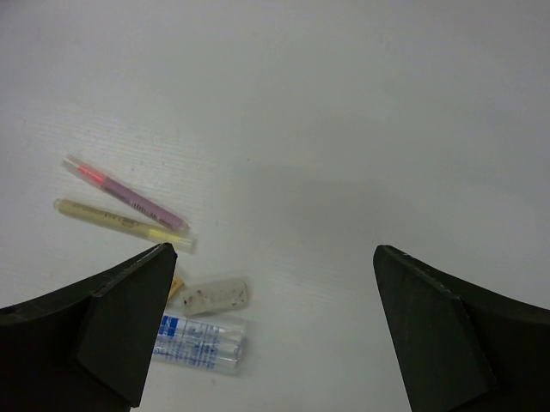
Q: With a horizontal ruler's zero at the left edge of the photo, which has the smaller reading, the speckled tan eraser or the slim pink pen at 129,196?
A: the slim pink pen
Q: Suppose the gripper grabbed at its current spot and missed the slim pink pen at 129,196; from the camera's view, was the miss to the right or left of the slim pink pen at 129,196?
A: right
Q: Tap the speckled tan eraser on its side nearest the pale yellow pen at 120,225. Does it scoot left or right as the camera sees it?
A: right
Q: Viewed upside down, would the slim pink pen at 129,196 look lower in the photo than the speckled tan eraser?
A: yes
